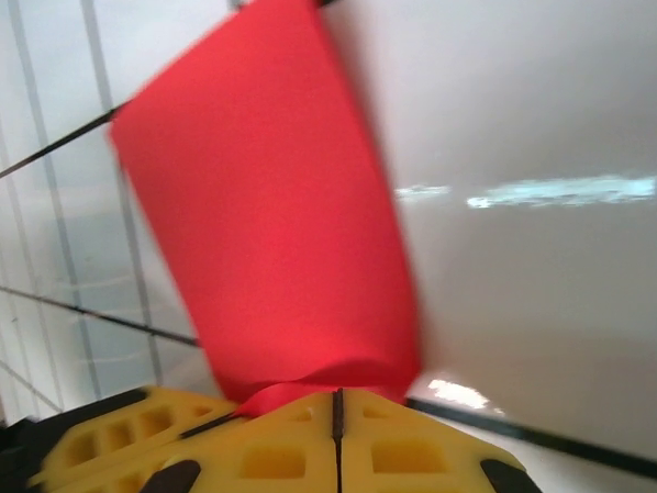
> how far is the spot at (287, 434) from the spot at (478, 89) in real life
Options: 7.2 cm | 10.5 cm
7.2 cm
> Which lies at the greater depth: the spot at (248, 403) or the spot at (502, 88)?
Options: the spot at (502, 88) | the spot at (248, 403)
the spot at (248, 403)
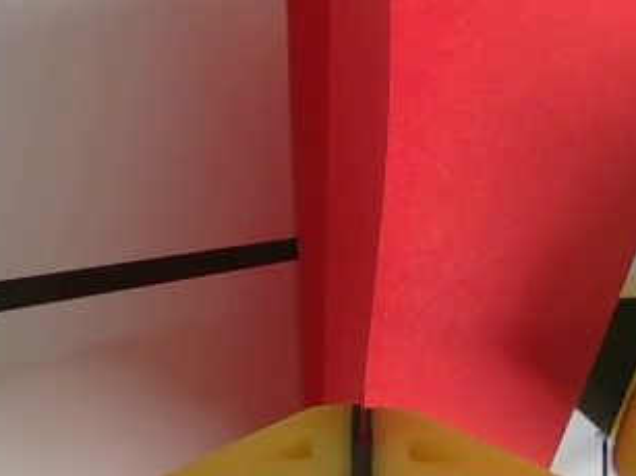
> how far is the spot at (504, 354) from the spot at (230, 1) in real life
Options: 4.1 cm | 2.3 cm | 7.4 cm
7.4 cm
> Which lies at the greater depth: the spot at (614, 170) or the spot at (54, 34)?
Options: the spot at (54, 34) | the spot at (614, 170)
the spot at (614, 170)
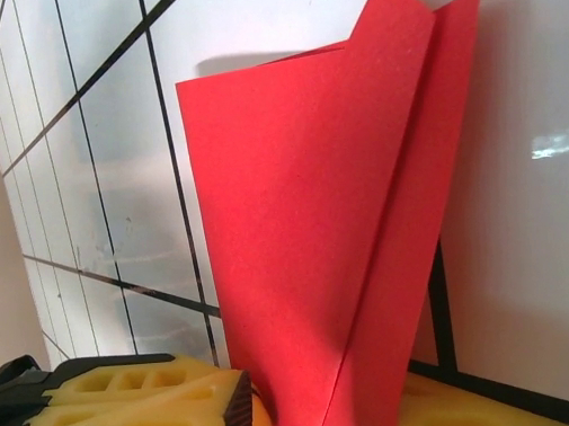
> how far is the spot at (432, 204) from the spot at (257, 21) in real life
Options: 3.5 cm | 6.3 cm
6.3 cm
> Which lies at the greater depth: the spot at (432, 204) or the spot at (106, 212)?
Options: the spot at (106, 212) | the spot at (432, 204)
the spot at (106, 212)
